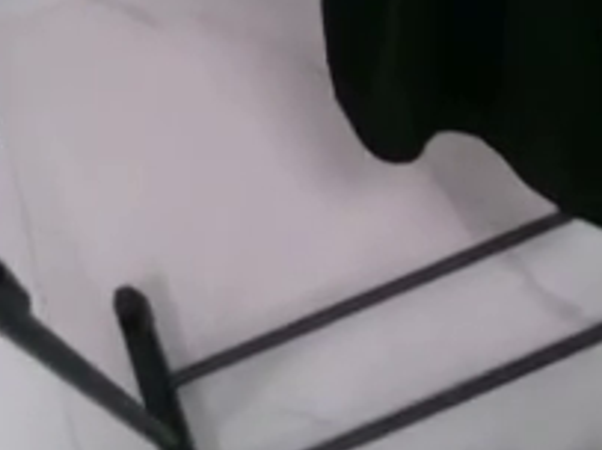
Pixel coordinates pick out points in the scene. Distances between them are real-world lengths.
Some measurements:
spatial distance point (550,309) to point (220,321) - 0.392 metres.
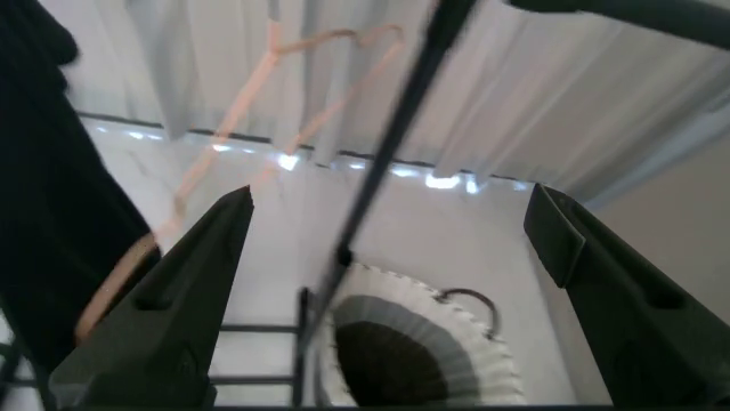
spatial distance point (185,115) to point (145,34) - 0.320 metres.
